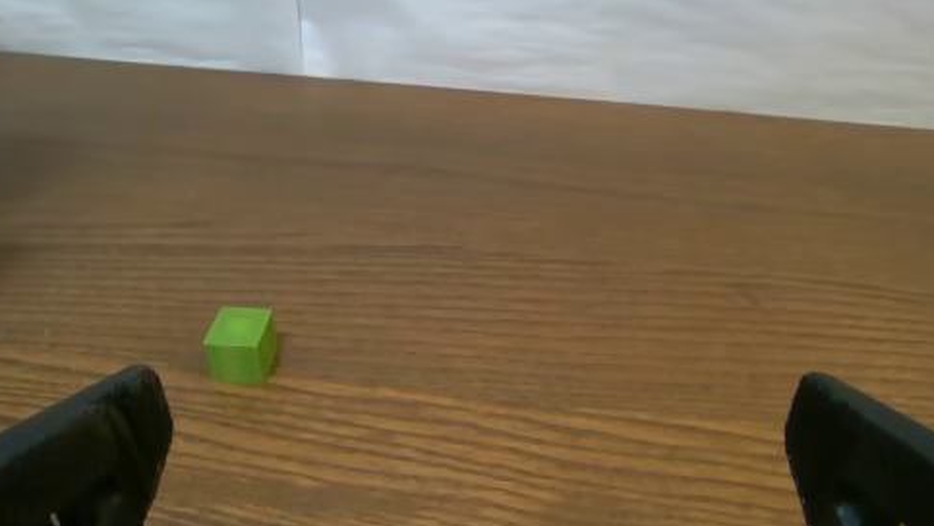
the green cube grip opening (mm) = 33
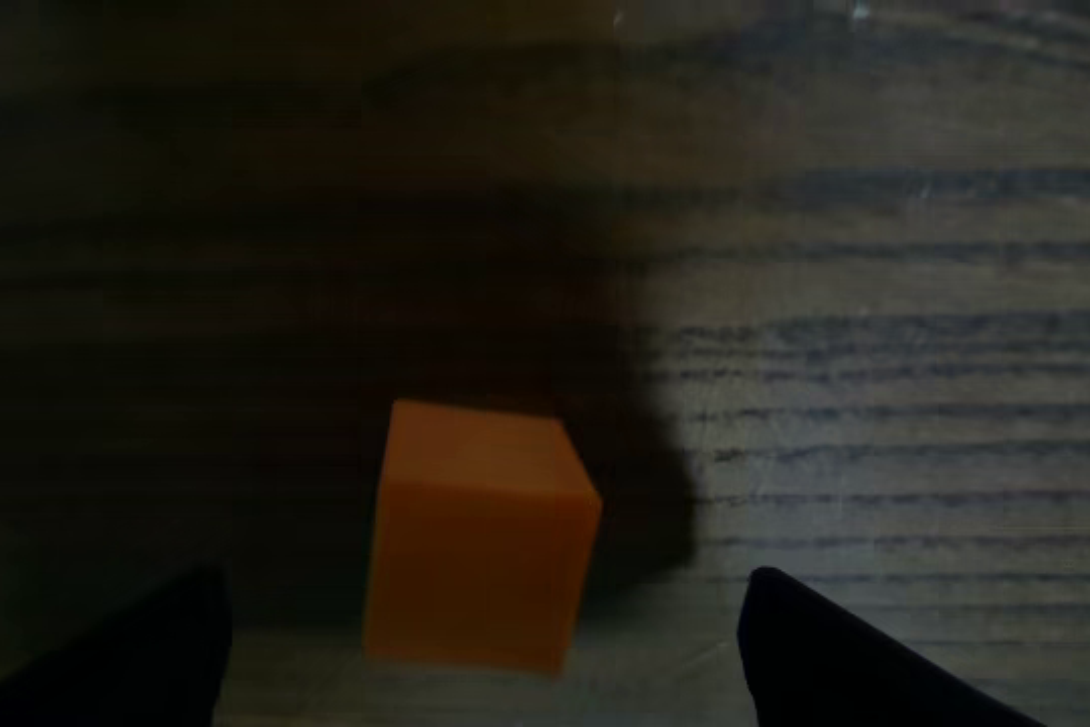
the orange cube grip opening (mm) = 25
